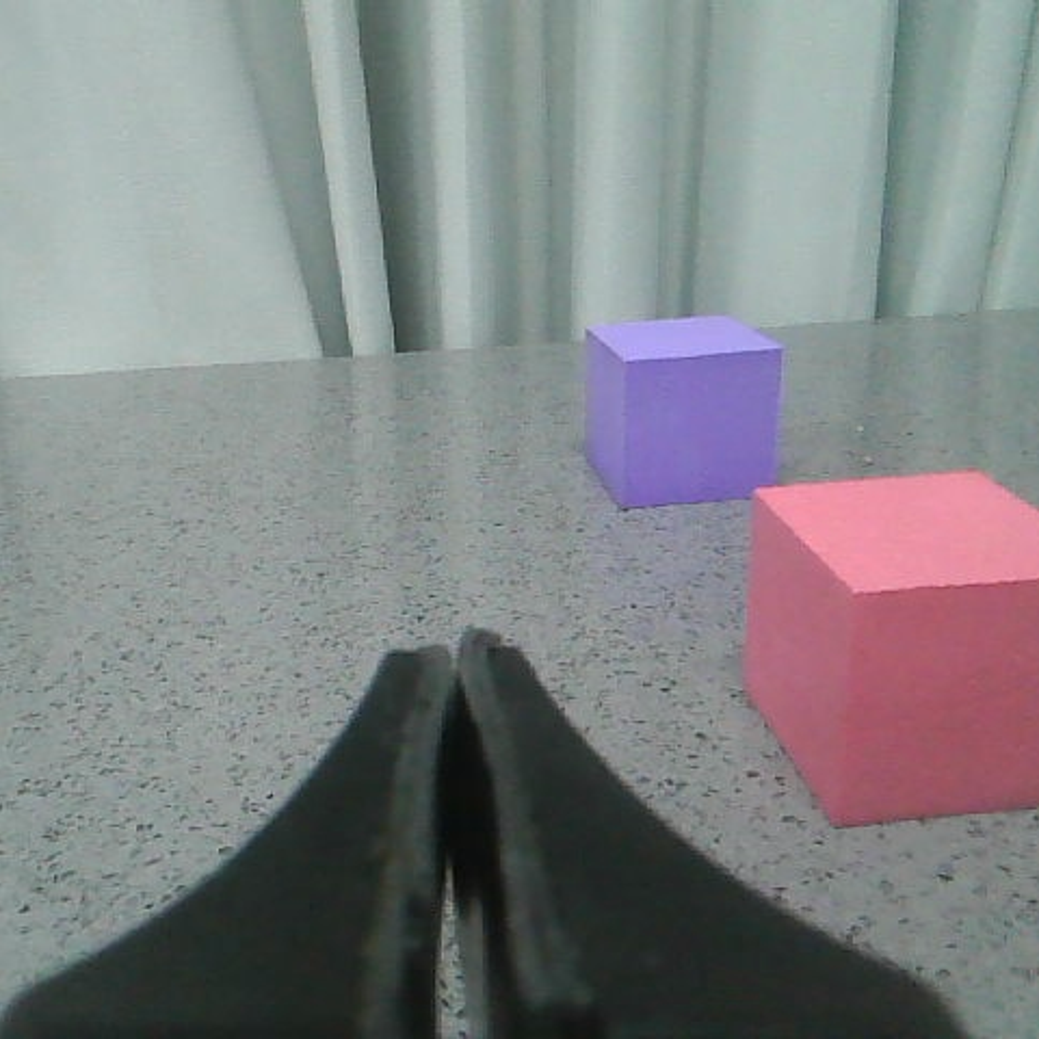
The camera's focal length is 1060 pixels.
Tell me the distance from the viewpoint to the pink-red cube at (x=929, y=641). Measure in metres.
Approximately 0.223 metres.
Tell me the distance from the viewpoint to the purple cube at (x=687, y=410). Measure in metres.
Approximately 0.399 metres.
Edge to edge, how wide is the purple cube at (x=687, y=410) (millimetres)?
Roughly 81 millimetres.
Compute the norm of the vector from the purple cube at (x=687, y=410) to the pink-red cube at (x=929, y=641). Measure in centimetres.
The distance is about 18.5 centimetres.
